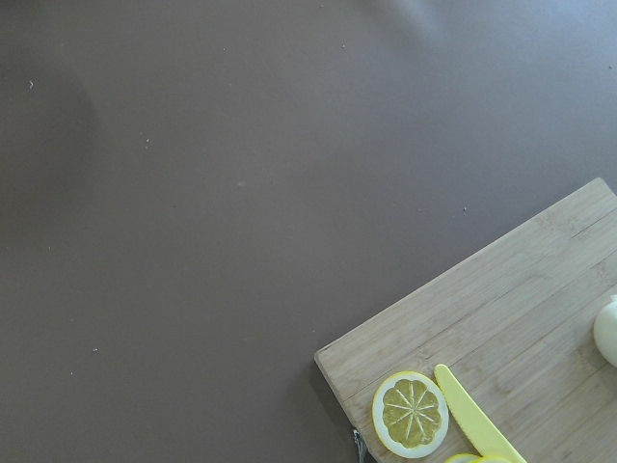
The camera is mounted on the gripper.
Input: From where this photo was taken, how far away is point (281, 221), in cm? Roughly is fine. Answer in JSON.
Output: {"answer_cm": 39}
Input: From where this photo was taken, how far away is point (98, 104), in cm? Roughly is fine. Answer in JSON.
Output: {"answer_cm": 41}
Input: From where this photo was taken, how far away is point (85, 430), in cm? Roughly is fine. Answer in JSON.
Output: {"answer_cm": 32}
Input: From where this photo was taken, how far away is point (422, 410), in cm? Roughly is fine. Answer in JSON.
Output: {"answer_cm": 33}
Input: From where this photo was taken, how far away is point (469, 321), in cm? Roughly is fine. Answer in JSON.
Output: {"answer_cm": 36}
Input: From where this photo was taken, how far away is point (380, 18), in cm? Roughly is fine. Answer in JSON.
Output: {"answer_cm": 49}
